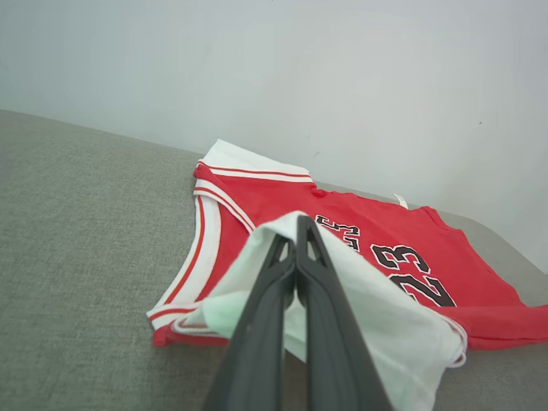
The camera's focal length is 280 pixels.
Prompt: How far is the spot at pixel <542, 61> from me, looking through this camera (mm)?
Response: I'd say 588 mm.

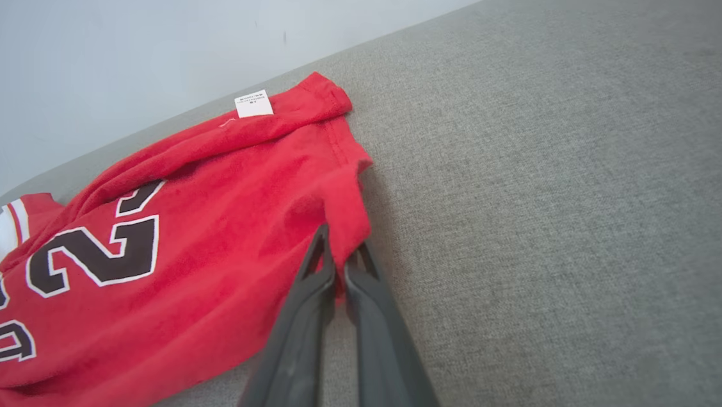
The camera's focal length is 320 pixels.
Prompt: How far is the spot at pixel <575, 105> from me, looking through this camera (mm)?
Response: I'd say 177 mm.

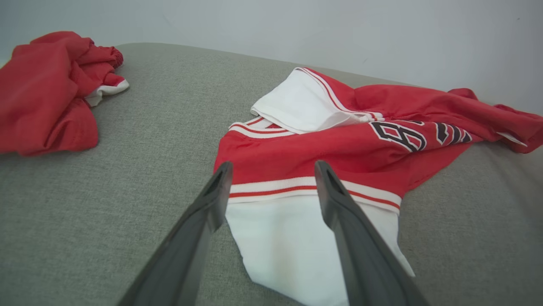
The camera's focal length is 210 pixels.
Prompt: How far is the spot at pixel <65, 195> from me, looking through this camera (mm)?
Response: I'd say 152 mm.

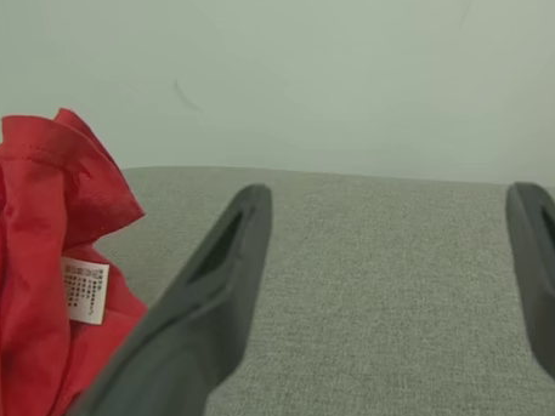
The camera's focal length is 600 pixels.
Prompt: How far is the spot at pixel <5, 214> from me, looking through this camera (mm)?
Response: I'd say 266 mm.

